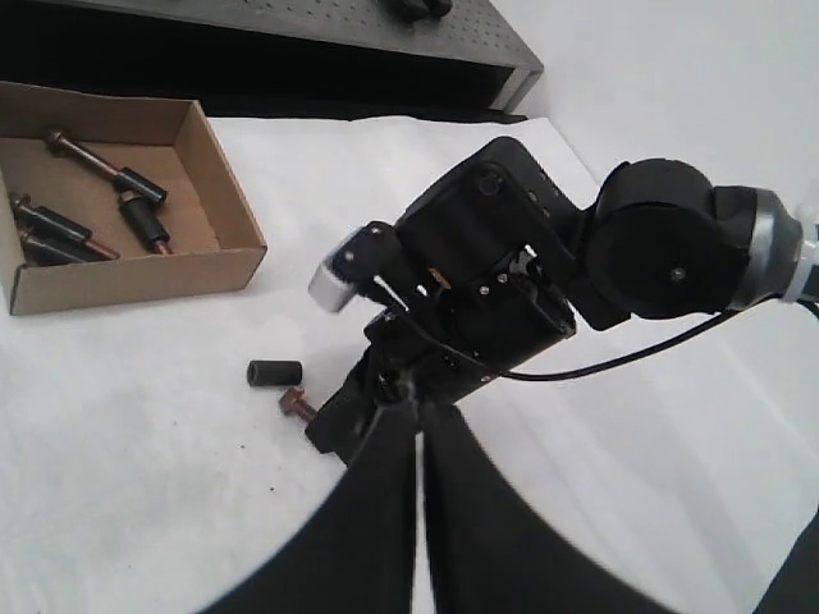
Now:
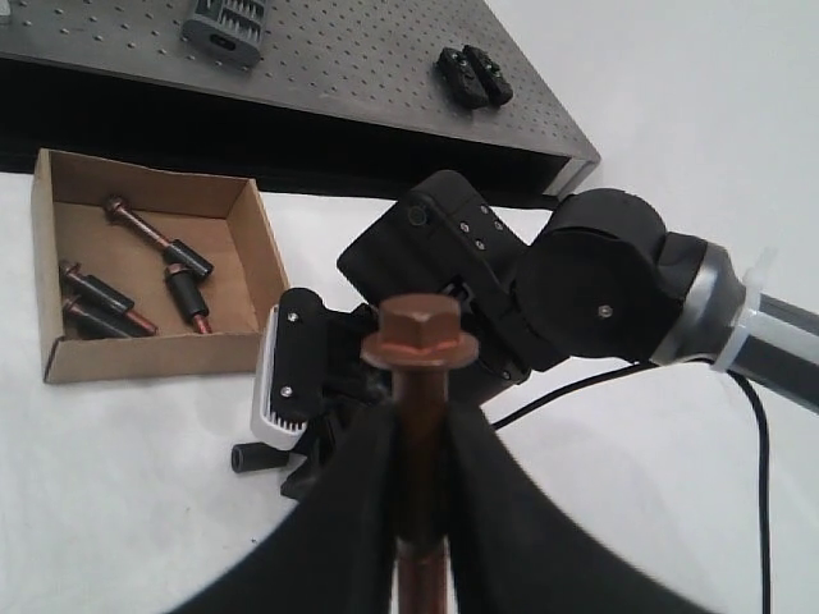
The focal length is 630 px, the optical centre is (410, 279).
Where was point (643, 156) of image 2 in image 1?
[584, 61]
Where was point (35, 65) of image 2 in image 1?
out of view
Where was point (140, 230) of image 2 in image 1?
[86, 161]
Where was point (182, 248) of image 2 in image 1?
[132, 176]
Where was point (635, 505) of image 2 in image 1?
[598, 389]
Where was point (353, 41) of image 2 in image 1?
out of view
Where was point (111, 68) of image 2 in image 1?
out of view
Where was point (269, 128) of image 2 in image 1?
[206, 50]
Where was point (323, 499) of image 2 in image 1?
on the gripper
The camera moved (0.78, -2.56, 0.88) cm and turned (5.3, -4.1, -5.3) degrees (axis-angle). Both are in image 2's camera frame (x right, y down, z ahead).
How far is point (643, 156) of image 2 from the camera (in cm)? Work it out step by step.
In image 1: (584, 61)
Lens distortion: small
Without the rotation = (584, 61) rotated by (-5.3, 4.1, 5.3) degrees = (645, 139)
Disparity in y = 139 − 156 = -17 px
Pixels from centre = 139 − 279 = -140 px
Depth = (focal length × move down − pixels from centre × move ahead) ÷ disparity = (630 × (-2.56) − (-140) × 0.88) ÷ (-17) = (-1612.8 − (-123.2)) ÷ (-17) = -1489.6 ÷ (-17) = 87.6 cm
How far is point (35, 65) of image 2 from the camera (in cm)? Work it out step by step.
In image 1: out of view, so can't triangulate
Estimated depth ≈ 45.9 cm
